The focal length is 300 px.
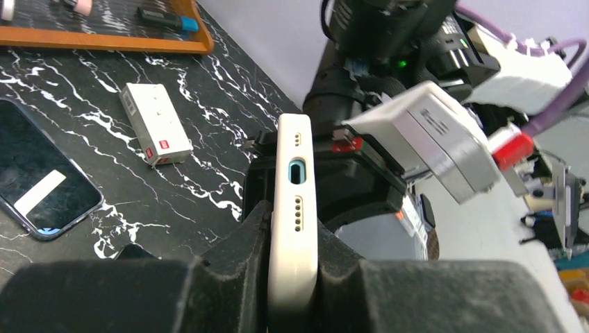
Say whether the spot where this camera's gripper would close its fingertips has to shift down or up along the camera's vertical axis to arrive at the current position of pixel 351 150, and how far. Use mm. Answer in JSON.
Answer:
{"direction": "up", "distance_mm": 28}

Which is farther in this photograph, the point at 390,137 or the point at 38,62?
the point at 38,62

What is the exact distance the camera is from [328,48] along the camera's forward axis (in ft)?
0.785

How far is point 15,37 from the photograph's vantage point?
335 millimetres

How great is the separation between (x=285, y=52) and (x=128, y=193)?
501mm

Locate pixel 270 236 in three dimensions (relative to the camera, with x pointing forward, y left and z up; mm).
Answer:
(104, 6, -23)

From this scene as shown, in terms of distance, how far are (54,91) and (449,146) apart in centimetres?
43.5

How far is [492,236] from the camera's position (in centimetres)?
234.2

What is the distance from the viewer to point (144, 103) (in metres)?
0.410

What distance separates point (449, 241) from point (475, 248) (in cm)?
19.8

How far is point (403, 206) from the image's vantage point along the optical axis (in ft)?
3.183

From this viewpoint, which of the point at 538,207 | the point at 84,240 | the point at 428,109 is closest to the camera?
the point at 428,109

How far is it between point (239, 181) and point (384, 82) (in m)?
0.345

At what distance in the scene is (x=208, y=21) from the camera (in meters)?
0.651

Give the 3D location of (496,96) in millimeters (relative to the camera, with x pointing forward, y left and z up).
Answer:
(313, -218, 77)

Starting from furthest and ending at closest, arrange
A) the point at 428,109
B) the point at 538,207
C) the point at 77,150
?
the point at 538,207
the point at 77,150
the point at 428,109

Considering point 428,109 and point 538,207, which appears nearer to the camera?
point 428,109

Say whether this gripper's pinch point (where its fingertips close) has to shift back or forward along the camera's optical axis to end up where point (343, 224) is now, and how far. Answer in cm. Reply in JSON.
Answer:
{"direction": "forward", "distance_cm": 6.4}

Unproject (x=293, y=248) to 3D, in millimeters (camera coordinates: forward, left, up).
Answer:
(73, -1, -19)

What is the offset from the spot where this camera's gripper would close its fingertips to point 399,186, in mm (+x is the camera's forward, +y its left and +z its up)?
(41, -72, 6)

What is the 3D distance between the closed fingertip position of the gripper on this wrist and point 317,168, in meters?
0.037

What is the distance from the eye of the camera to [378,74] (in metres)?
0.223

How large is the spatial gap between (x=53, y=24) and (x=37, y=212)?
25.2cm

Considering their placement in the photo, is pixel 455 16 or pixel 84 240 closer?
pixel 455 16

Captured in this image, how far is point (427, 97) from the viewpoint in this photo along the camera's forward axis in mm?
142

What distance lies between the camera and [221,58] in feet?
2.062

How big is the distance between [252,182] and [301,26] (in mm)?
558
